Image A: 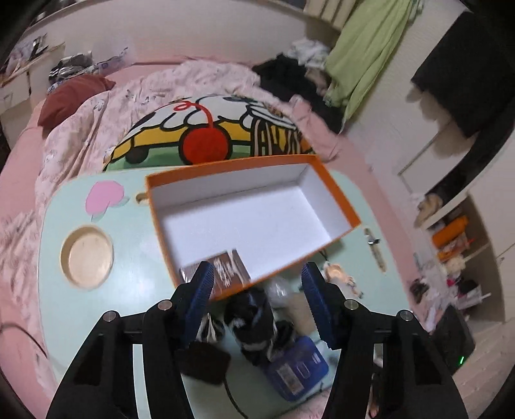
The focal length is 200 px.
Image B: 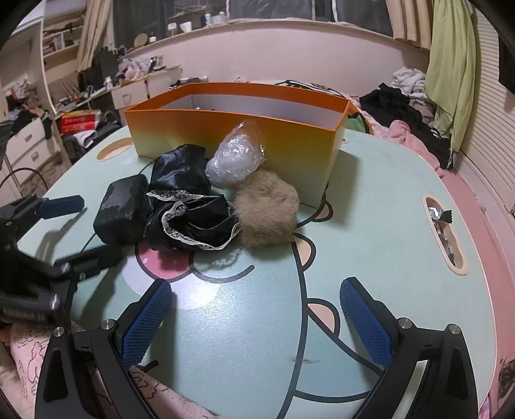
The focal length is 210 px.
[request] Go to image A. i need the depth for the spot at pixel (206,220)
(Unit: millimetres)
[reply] 235 mm
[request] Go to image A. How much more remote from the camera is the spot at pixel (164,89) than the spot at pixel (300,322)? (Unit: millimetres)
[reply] 393 mm
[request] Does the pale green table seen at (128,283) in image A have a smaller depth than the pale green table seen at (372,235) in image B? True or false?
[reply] false
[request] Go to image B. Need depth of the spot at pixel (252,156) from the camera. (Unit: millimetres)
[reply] 129 mm
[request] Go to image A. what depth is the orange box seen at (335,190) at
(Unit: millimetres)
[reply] 281 mm
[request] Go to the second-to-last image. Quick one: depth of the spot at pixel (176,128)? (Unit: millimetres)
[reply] 259 mm
